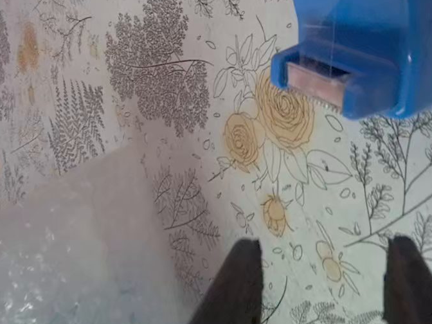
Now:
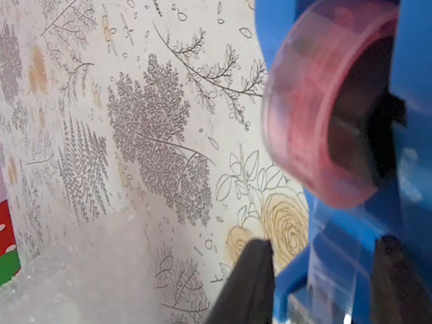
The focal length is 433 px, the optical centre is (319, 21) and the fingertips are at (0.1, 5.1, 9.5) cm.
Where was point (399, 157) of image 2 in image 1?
out of view
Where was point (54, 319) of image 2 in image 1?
[71, 212]
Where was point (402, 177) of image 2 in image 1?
out of view
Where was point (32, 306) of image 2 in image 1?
[50, 199]
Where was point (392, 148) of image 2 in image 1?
out of view
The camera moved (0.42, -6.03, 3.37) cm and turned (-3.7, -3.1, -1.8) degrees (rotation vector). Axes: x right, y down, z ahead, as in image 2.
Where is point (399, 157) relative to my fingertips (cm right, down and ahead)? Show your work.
Match in image 1: out of view, so can't triangulate
Estimated depth ≈ 7.5 cm
Right of the camera ≈ 1.4 cm
Down from the camera ≈ 2.2 cm
Offset = (right, down, depth) - fingertips = (1.4, 2.2, 7.5) - (0.1, 5.1, 9.5) = (1.3, -2.9, -2.0) cm
Would closing now pinch that exact spot? no
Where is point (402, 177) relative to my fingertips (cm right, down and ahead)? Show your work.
Match in image 1: out of view, so can't triangulate
Estimated depth ≈ 7.8 cm
Right of the camera ≈ 1.5 cm
Down from the camera ≈ 2.6 cm
Offset = (right, down, depth) - fingertips = (1.5, 2.6, 7.8) - (0.1, 5.1, 9.5) = (1.4, -2.5, -1.7) cm
Would closing now pinch that exact spot? no
